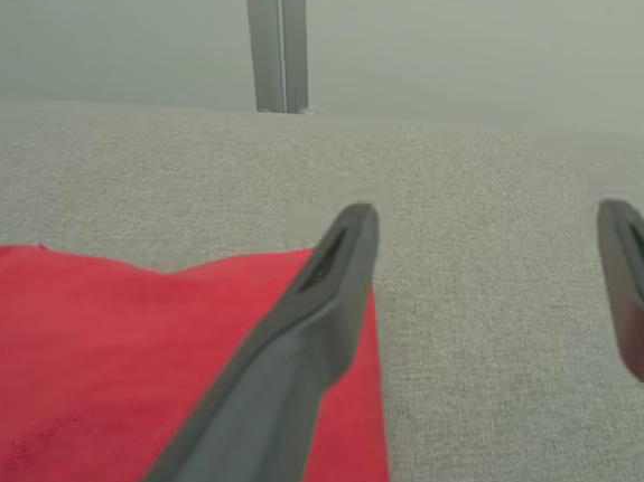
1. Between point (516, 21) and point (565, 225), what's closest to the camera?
Point (565, 225).
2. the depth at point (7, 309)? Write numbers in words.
Twenty-six centimetres.
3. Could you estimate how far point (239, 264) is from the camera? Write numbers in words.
Twenty-nine centimetres.
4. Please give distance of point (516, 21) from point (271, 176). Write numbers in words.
Forty-one centimetres.
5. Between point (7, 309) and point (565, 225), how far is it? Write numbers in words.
Thirty centimetres.
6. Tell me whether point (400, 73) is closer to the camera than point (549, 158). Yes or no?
No.
